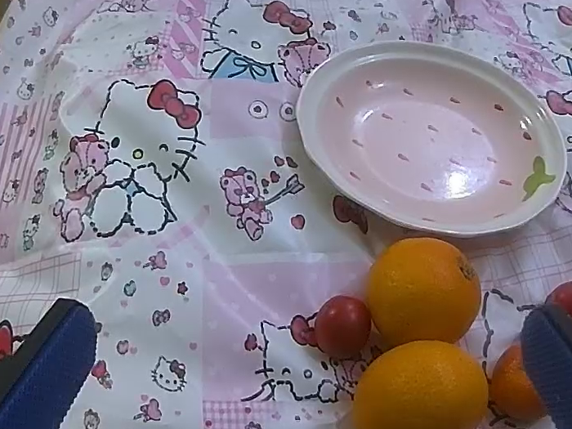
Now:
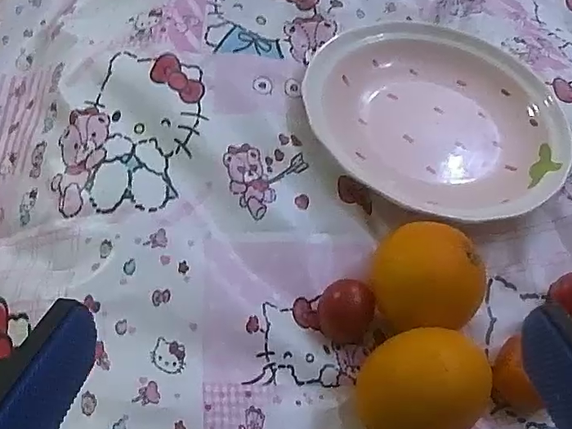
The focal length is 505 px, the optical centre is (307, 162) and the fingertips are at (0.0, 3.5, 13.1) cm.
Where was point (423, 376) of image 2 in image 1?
[421, 388]
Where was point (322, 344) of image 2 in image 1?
[320, 360]
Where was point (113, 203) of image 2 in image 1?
[114, 226]
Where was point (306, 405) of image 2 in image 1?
[304, 421]
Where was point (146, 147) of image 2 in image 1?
[145, 172]
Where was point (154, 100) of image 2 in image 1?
[152, 126]
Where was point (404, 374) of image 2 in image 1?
[401, 387]
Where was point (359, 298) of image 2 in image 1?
[355, 315]
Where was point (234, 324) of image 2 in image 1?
[232, 343]
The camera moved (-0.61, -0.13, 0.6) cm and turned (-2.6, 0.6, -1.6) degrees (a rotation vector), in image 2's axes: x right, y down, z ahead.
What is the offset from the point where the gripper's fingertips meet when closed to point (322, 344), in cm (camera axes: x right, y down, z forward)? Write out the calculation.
Match in image 1: (320, 360)
Lens distortion: small
With the camera's turn undone = (320, 360) rotated by (2.6, -0.6, 1.6) degrees = (309, 334)
Disparity in x = 309 - 322 = -13 px
Pixels from centre = 309 - 307 = 2 px
Depth = (focal length · move right - pixels from centre · move ahead) / disparity = (505 · (-0.61) - 2 · 0.6) / (-13) = (-308.05 - 1.2) / (-13) = -309.25 / (-13) = 23.8 cm
Right of the camera ≈ 0.8 cm
Down from the camera ≈ 9.0 cm
From the fingertips = (right, down, depth) - fingertips = (0.8, 9.0, 23.8) - (0.0, 3.5, 13.1) = (0.8, 5.5, 10.7) cm
Would the fingertips close on that exact spot? no
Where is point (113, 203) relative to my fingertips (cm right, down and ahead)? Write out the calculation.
Match in image 1: (114, 226)
Lens distortion: too large to triangulate
Estimated depth ≈ 26.4 cm
Right of the camera ≈ -10.7 cm
Down from the camera ≈ 2.3 cm
From the fingertips = (right, down, depth) - fingertips = (-10.7, 2.3, 26.4) - (0.0, 3.5, 13.1) = (-10.7, -1.2, 13.3) cm
Would the fingertips close on that exact spot? no
